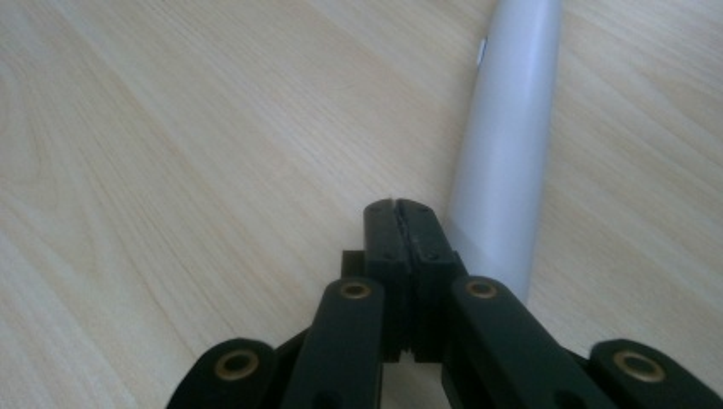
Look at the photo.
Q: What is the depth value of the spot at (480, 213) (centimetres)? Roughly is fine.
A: It's about 9 cm away.
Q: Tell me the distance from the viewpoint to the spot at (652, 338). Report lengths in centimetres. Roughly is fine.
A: Depth: 11 cm.
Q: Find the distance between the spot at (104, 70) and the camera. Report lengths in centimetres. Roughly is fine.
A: The depth is 15 cm.
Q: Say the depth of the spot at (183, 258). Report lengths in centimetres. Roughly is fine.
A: It's roughly 12 cm from the lens.
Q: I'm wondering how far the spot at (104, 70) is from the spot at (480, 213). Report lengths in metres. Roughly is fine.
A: approx 0.16 m
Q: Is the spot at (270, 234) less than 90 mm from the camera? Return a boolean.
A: false
